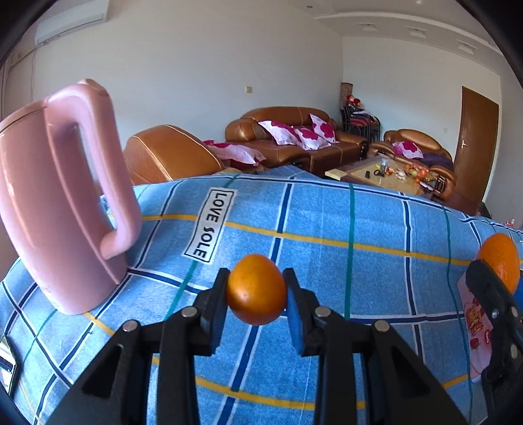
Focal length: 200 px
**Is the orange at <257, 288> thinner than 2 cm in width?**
No

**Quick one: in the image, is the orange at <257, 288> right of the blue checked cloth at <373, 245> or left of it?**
left

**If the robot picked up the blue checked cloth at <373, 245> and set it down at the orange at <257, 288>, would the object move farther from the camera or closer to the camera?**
closer

